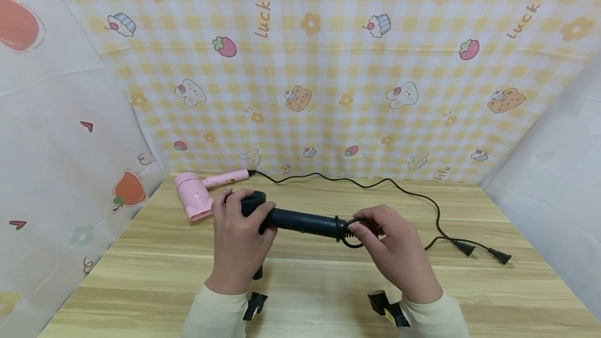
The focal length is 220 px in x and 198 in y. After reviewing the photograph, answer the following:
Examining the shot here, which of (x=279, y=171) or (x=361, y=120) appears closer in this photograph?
(x=361, y=120)

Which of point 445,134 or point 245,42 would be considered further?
point 445,134

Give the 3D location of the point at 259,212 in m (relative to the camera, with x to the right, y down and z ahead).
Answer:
(-0.066, 0.072, 0.321)

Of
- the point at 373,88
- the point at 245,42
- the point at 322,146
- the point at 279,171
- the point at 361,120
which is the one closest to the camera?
the point at 245,42

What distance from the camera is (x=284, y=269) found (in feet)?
1.526

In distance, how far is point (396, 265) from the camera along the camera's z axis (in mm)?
271

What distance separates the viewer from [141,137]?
574mm

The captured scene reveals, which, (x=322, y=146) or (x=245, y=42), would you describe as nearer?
(x=245, y=42)

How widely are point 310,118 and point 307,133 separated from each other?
0.050 meters

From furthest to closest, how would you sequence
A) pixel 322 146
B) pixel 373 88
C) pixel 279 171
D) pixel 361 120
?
pixel 279 171 > pixel 322 146 > pixel 361 120 > pixel 373 88

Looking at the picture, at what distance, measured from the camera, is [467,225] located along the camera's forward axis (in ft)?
1.901

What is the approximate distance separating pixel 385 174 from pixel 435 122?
0.720 ft

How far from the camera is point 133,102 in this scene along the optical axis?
51.5cm

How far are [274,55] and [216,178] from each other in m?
0.390

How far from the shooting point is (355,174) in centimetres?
70.3

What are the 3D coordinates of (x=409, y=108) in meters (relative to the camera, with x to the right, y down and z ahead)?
(0.257, -0.163, 0.537)

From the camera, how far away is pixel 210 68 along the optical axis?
481 millimetres

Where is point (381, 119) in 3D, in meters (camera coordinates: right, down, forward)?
(0.201, -0.142, 0.566)

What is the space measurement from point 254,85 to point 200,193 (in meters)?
0.328

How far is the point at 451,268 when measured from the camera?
1.592 ft

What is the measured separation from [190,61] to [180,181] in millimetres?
324

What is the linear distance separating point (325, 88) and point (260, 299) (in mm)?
478

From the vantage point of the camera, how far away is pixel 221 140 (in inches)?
24.69
